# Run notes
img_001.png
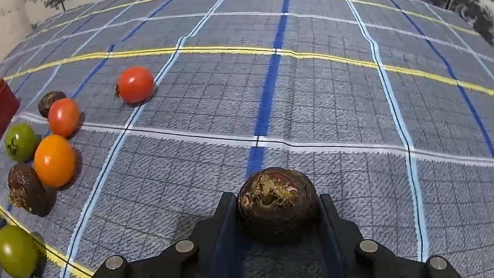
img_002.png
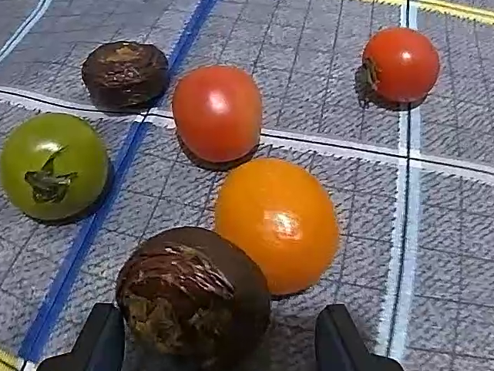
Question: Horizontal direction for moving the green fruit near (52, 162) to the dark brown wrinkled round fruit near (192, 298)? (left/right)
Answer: right

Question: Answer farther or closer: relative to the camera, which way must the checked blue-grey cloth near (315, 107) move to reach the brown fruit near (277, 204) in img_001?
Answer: closer

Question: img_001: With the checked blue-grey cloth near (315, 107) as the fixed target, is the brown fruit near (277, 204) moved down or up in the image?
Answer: up

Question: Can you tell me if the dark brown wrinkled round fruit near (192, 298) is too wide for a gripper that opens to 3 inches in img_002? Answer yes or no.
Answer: no

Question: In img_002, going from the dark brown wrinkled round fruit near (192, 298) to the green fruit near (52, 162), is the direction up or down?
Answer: up

